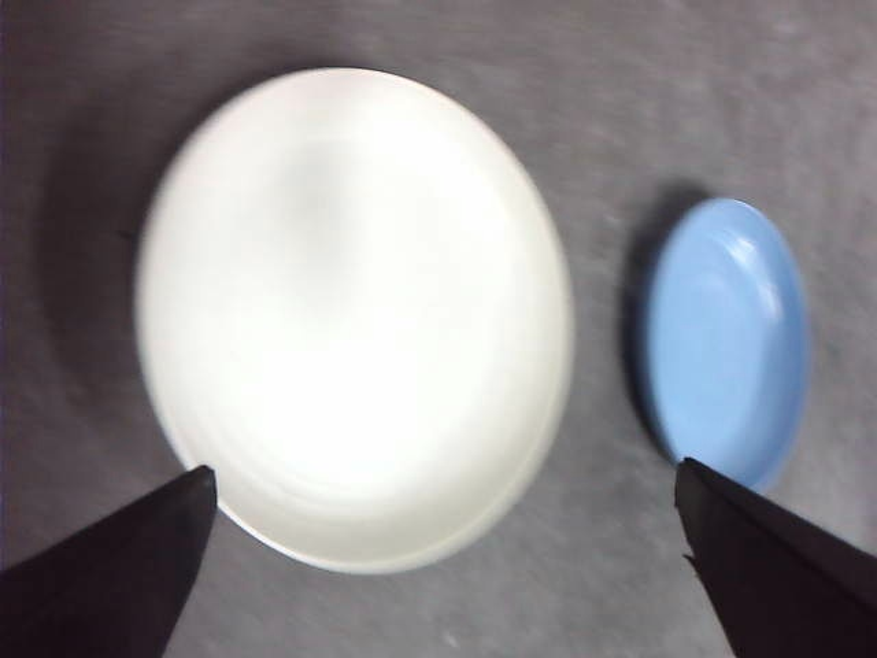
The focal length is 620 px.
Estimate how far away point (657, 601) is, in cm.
40.1
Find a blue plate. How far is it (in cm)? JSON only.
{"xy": [726, 342], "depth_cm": 44.6}
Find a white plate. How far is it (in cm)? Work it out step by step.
Position in the image: (354, 311)
Edge pixels: (338, 69), (369, 571)
Size in the image = sqrt((369 - 338)^2 + (571 - 69)^2) = 503 px
True size ≈ 20.4 cm
Depth = focal length * true size / size in the image = 620 * 20.4 / 503 = 25.1 cm
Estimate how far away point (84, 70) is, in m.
0.216
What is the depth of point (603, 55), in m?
0.383
